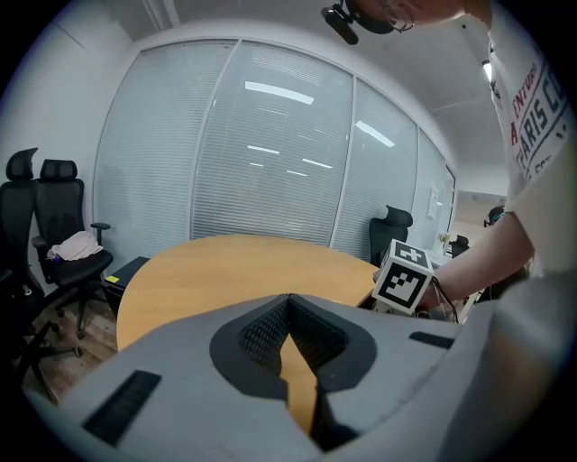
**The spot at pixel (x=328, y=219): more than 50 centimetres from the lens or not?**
yes

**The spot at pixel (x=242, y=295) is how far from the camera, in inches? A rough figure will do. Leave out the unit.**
12

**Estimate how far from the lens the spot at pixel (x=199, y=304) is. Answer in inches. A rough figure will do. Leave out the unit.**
9

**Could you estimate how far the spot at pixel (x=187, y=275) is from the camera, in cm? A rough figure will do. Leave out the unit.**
32

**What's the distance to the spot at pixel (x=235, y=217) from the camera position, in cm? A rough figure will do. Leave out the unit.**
88

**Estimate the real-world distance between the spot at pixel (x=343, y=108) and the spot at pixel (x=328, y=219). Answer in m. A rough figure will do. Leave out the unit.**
0.96

